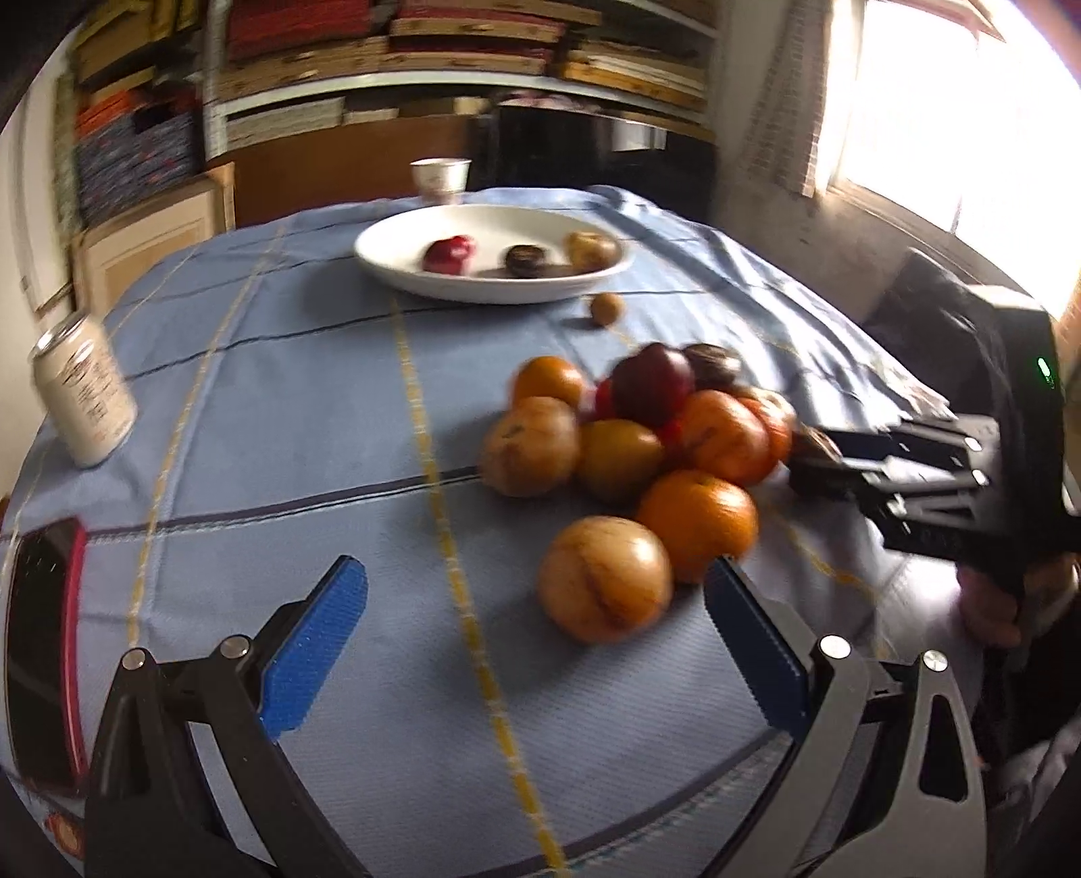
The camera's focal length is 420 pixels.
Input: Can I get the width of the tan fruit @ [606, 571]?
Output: 1.7 inches
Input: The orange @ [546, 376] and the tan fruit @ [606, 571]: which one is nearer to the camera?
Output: the tan fruit
